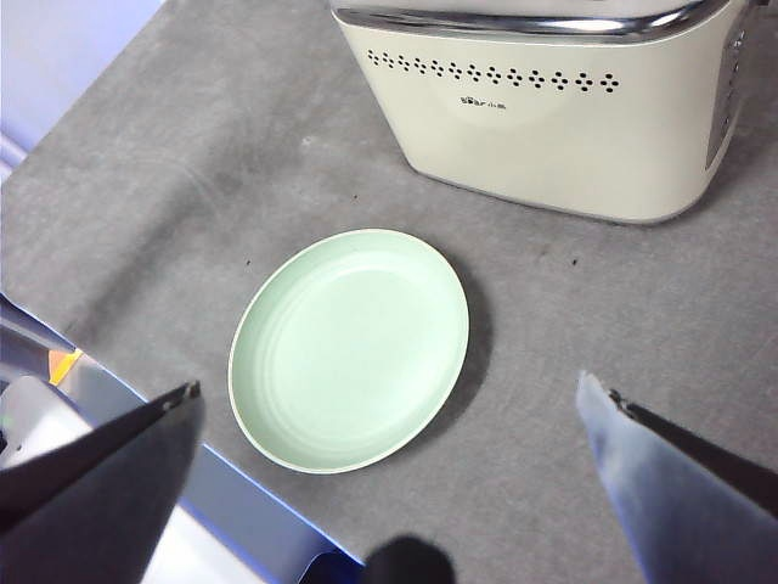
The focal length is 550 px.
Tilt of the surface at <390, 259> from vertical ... 56°
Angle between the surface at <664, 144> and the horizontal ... 90°
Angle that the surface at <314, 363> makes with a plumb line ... 89°
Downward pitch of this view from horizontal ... 54°
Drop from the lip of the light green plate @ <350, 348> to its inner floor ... 22 mm
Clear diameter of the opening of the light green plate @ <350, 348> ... 189 mm
